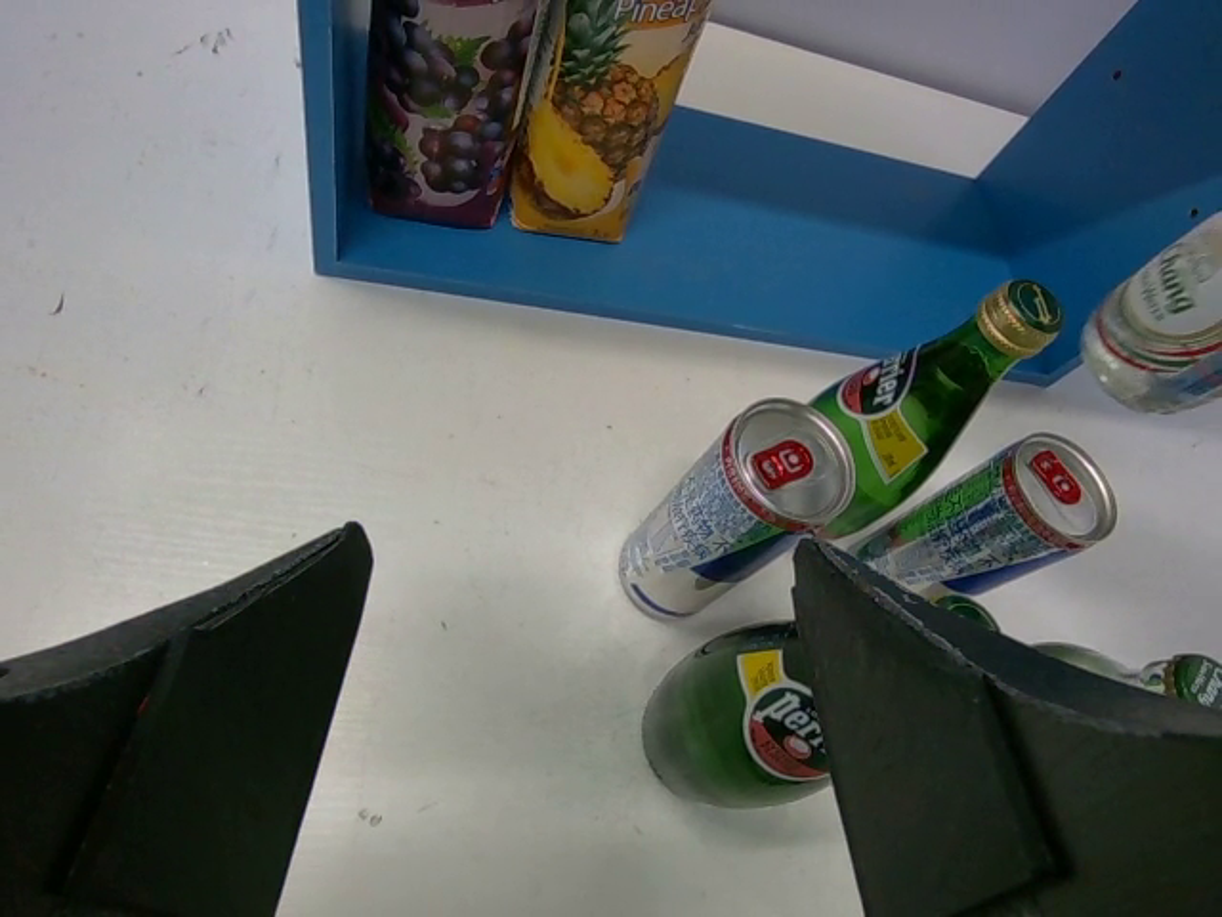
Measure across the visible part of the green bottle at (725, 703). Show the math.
Real span ≈ 6.1 cm
Opposite edges: (713, 641), (746, 806)
Span in pixels = √((746 - 713)² + (806 - 641)²) = 168 px
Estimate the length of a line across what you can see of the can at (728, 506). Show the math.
Real span ≈ 4.9 cm
Opposite edges: (697, 461), (767, 562)
Span in pixels = √((767 - 697)² + (562 - 461)²) = 123 px
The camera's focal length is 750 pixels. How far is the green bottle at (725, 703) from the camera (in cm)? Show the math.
Distance from the camera = focal length · real span / span in pixels = 750 · 6.1 / 168 = 27.2 cm
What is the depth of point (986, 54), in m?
0.677
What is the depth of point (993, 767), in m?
0.073
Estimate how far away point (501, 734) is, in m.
0.329
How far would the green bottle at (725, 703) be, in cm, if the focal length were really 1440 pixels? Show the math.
Distance from the camera = focal length · real span / span in pixels = 1440 · 6.1 / 168 = 52.3 cm
